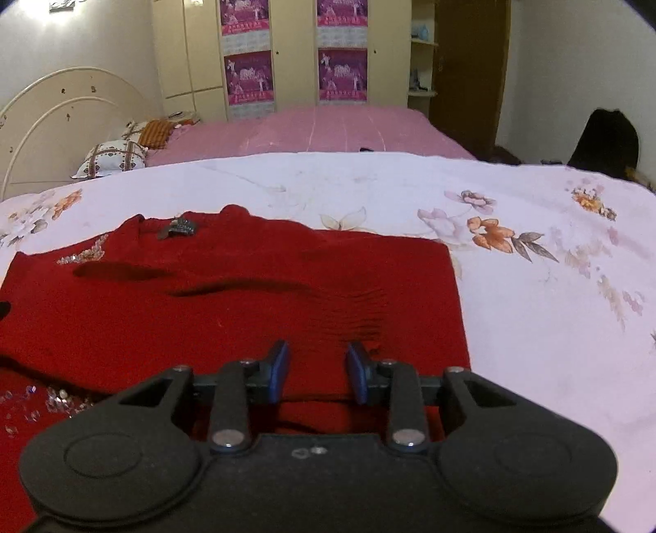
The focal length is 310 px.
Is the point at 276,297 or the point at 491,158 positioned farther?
the point at 491,158

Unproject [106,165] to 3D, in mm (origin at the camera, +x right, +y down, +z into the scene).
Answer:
(-978, -526, 1067)

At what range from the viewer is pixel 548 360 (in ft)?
0.52

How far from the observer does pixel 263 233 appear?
0.24 metres

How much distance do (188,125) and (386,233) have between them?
7.213 feet

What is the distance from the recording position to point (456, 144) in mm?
1185

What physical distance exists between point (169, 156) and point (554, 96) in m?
2.98

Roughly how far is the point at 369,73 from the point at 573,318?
2468 millimetres

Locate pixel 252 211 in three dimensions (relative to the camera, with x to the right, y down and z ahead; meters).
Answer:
(-0.070, -0.070, 0.296)

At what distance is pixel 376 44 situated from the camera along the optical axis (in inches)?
71.51

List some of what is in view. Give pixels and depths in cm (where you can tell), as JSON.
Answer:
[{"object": "dark bag", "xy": [606, 140]}, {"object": "dark label", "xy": [178, 228], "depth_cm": 26.3}]

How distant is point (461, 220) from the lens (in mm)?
277

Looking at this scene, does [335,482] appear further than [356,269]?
No

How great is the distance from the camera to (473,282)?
21.4 cm

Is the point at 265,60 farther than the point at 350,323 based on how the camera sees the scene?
Yes

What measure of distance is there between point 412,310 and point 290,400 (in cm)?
7.8

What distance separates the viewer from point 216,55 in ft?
5.99

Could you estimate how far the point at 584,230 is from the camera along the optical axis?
0.864 feet
